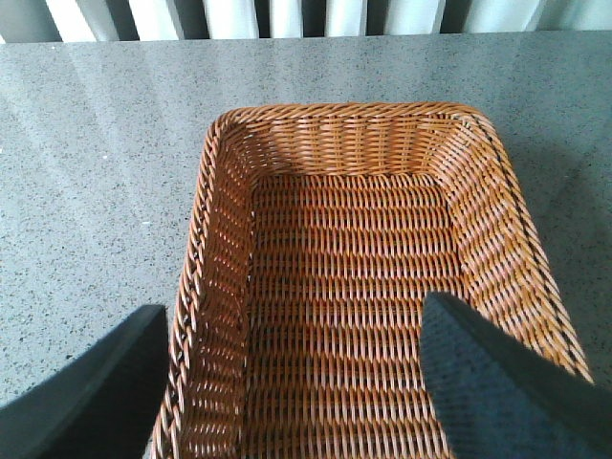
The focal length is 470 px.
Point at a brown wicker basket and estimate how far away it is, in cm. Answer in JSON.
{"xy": [337, 212], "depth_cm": 41.2}
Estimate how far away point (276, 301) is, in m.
0.36
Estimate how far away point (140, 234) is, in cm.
41.1
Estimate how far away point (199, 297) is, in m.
0.30
